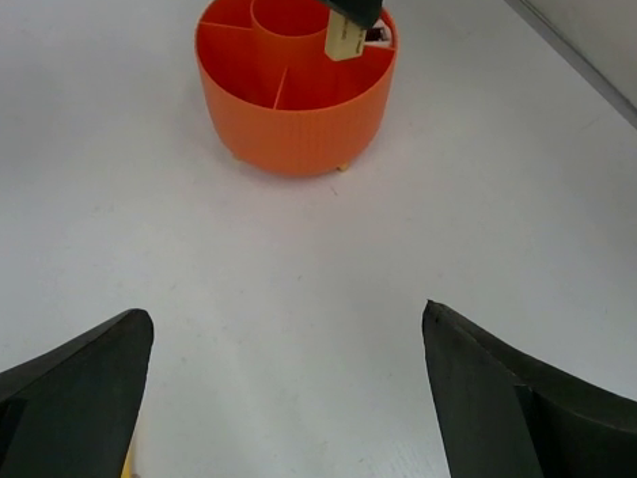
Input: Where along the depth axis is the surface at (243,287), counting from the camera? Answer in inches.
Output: The depth is 15.6 in.
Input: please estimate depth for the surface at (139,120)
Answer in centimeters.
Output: Roughly 47.2 cm from the viewpoint.
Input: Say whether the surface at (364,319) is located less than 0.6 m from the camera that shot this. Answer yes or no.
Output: Yes.
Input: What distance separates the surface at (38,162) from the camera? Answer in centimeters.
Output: Depth: 44.6 cm.
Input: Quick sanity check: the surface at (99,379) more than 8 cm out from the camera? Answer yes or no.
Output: Yes.
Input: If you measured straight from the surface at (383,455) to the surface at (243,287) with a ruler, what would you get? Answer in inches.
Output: That's roughly 6.0 in.
